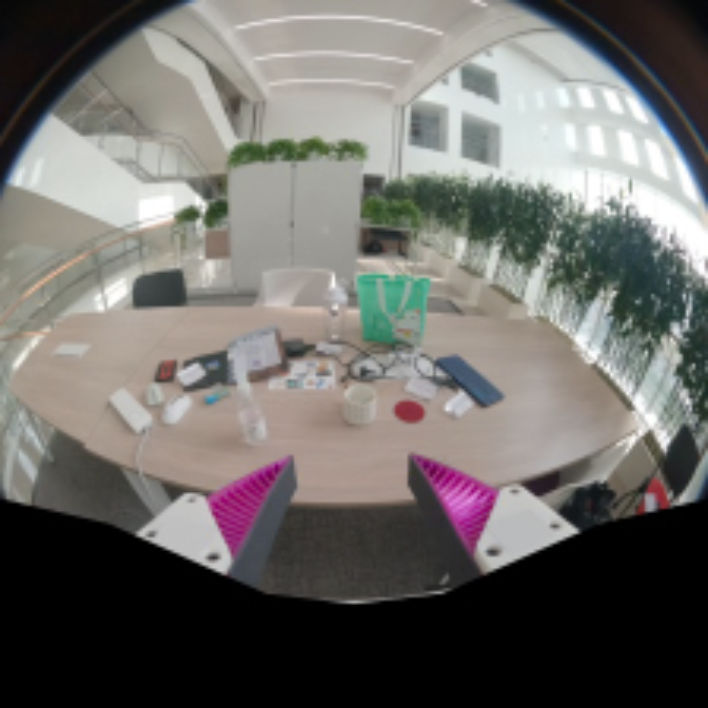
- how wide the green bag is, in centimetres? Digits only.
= 23
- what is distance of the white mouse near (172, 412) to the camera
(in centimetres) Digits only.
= 62
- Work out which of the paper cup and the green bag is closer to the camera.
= paper cup
